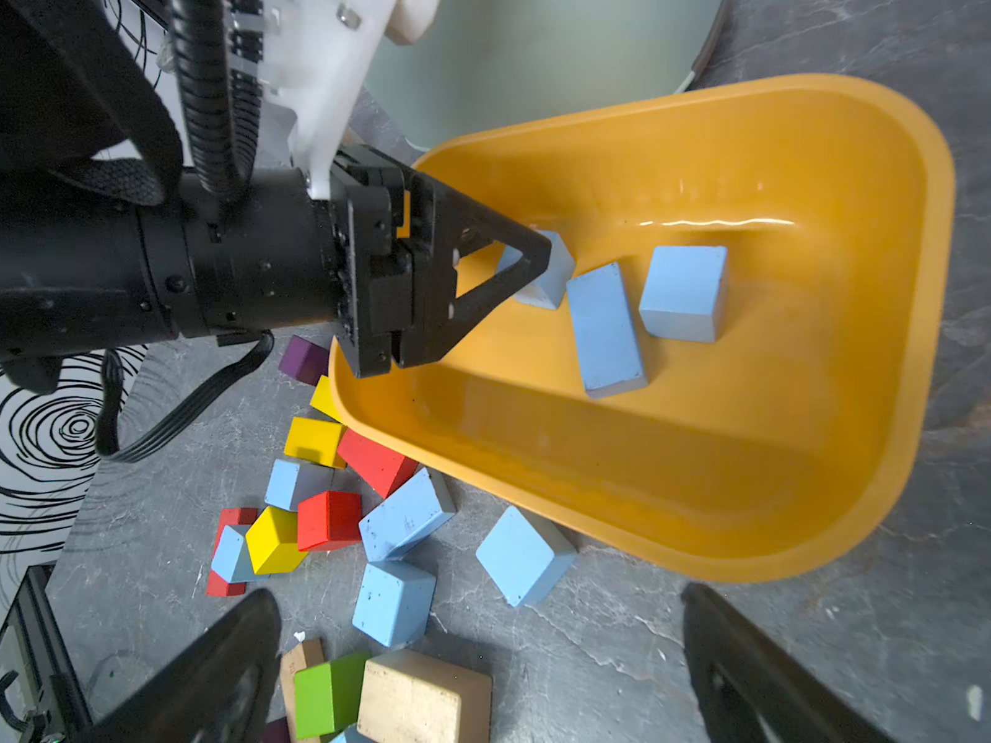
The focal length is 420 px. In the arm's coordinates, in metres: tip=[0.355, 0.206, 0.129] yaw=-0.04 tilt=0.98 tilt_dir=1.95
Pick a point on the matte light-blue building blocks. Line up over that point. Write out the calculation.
Matte light-blue building blocks: pixel (685, 293)
Going straight down, the gripper lands at: (616, 583)
Error right in the picture ≈ 0.051 m
Error up in the picture ≈ 0.107 m
Picture right, in the arm's axes = (cos(yaw), sin(yaw)) = (cos(-0.04), sin(-0.04)) = (0.999, -0.040)
Picture up, in the arm's axes = (-sin(yaw), cos(yaw)) = (0.040, 0.999)
Move = error right × picture right + error up × picture up = 0.051 × (0.999, -0.040) + 0.107 × (0.040, 0.999) = (0.055, 0.105) m
Target = tip + move = (0.355, 0.206) + (0.055, 0.105) = (0.410, 0.311) m
Length of the move = √(0.055² + 0.105²) = 0.119 m
Lined up before moving (within 0.02 m)? 0.119 ≥ 0.02, so no
